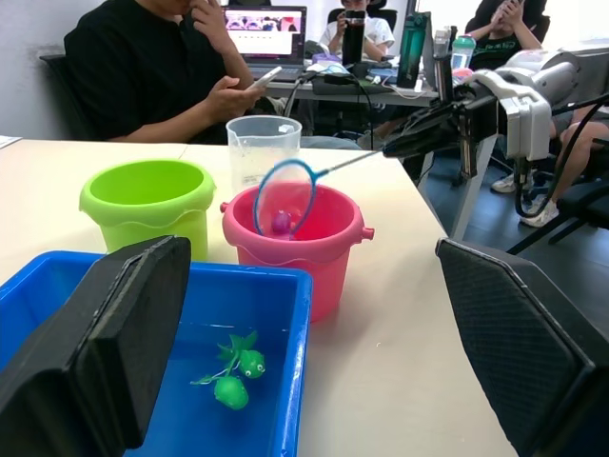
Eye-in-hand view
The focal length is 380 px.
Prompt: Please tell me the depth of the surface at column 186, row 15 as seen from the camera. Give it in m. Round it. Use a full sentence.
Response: In camera coordinates, the surface at column 186, row 15 has a depth of 0.94 m.

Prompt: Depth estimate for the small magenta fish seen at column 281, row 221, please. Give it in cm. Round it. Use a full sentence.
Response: From where the picture was taken, the small magenta fish seen at column 281, row 221 is about 36 cm away.

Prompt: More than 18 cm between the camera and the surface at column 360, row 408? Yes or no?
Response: Yes.

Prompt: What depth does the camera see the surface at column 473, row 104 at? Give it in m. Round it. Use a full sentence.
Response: In camera coordinates, the surface at column 473, row 104 has a depth of 0.33 m.

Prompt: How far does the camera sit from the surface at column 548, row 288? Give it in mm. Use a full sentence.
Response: The camera is separated from the surface at column 548, row 288 by 68 mm.

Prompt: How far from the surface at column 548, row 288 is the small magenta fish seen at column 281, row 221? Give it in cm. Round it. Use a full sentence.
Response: distance from the small magenta fish seen at column 281, row 221 to the surface at column 548, row 288 is roughly 29 cm

